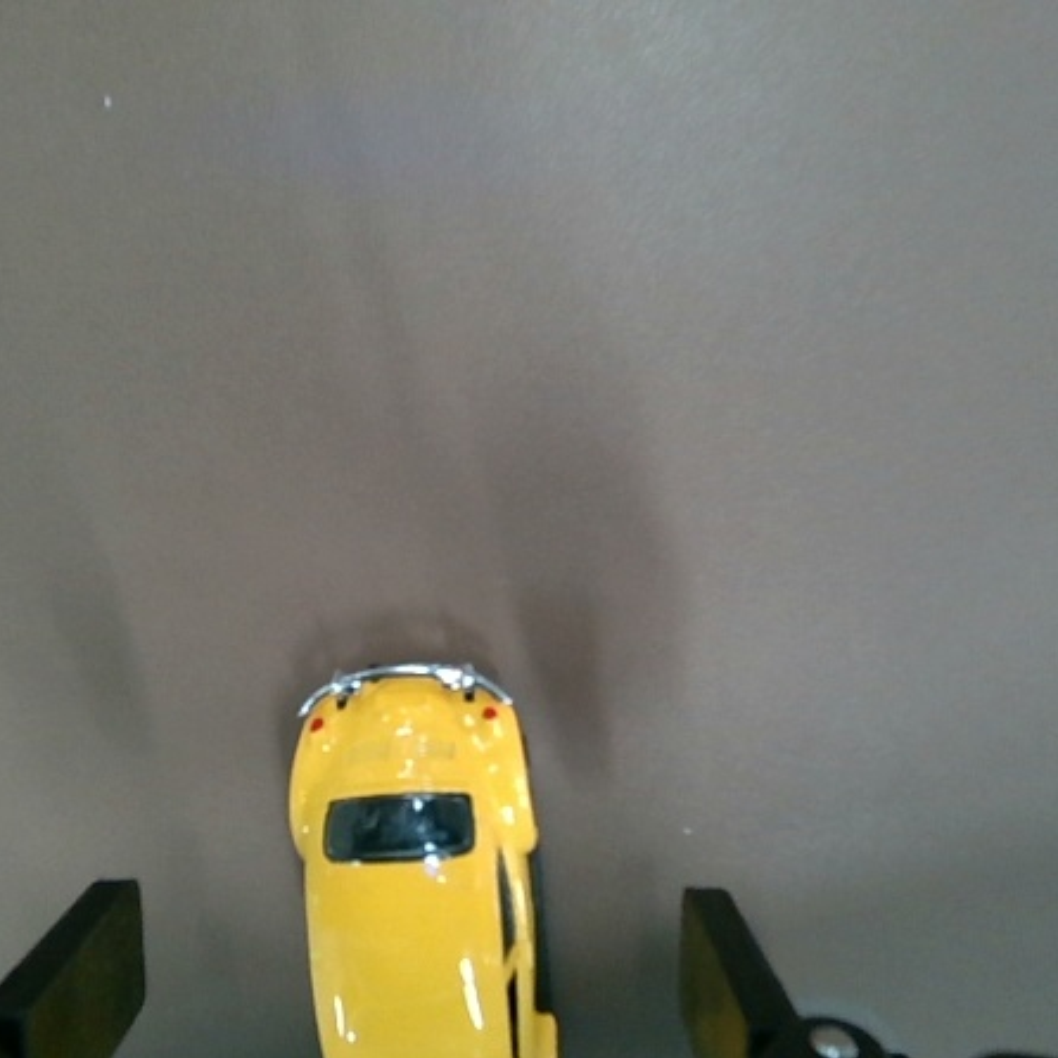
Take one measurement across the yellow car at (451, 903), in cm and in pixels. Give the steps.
Actual size ≈ 4.0 cm
Opposite edges: (309, 917), (536, 895)
Apparent size = √((536 − 309)² + (917 − 895)²) = 228 px
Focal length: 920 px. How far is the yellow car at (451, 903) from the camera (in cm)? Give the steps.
Depth = focal length × actual size ÷ apparent size = 920 × 4.0 ÷ 228 = 16.1 cm
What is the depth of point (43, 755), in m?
0.192
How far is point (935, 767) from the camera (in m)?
0.181
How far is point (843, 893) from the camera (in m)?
0.186
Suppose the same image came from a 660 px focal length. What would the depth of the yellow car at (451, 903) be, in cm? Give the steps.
Depth = focal length × actual size ÷ apparent size = 660 × 4.0 ÷ 228 = 11.6 cm
